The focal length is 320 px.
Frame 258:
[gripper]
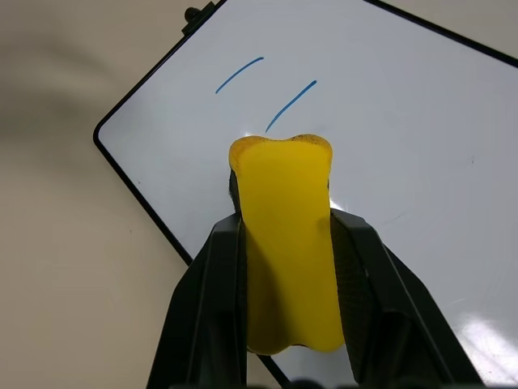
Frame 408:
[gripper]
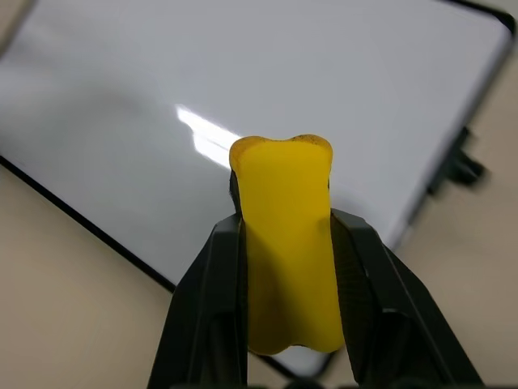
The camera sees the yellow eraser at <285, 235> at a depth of 92 millimeters.
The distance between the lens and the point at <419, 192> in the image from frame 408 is 136 millimeters.
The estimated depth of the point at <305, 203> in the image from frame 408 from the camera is 94 millimeters.
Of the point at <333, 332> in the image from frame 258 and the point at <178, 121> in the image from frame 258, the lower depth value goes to the point at <333, 332> in the image from frame 258.
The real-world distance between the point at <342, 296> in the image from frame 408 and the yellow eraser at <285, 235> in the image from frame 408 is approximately 22 millimeters.
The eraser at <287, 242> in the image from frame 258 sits 93 millimeters from the camera.
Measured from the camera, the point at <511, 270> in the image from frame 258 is 138 millimeters away.
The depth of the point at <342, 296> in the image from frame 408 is 85 millimeters.
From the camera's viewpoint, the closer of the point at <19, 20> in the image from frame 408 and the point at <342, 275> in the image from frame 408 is the point at <342, 275> in the image from frame 408.
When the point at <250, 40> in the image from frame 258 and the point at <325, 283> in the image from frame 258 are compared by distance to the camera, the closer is the point at <325, 283> in the image from frame 258.
